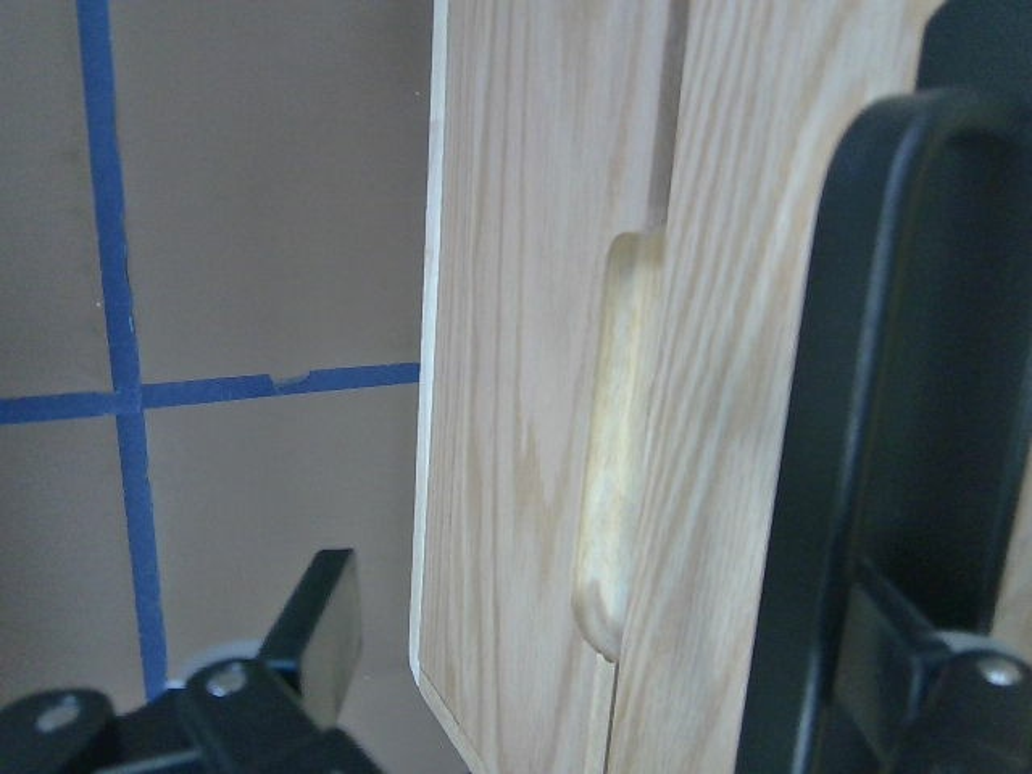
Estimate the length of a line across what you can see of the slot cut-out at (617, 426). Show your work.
Real size ≈ 12.6 cm
Edge pixels: (595, 649), (638, 233)
Size in the image = √((638 - 595)² + (649 - 233)²) = 418 px
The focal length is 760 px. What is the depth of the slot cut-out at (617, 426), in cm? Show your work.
Depth = focal length × real size / size in the image = 760 × 12.6 / 418 = 22.9 cm
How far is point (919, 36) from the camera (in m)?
0.14
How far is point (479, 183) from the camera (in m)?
0.28
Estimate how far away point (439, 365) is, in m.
0.33
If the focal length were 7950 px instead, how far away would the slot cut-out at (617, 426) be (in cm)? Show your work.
Depth = focal length × real size / size in the image = 7950 × 12.6 / 418 = 239.6 cm
